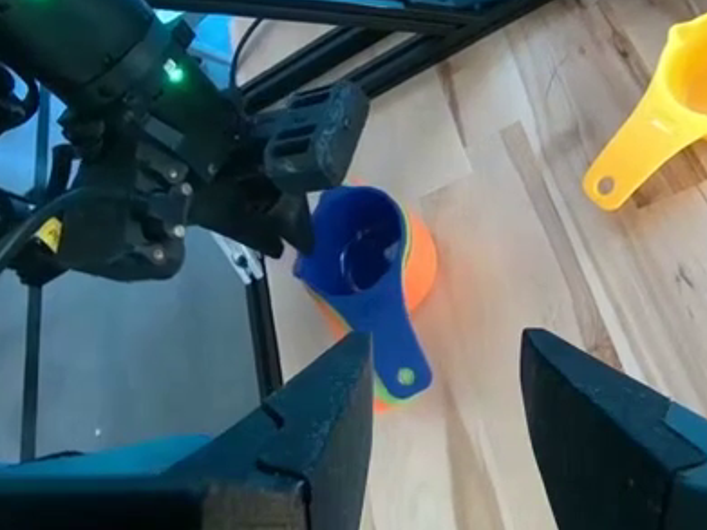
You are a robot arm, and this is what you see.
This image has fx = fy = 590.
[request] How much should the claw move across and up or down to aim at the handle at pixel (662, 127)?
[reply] right: 13.5 centimeters, up: 0.7 centimeters
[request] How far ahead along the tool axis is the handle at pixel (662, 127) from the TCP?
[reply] 23.1 centimeters
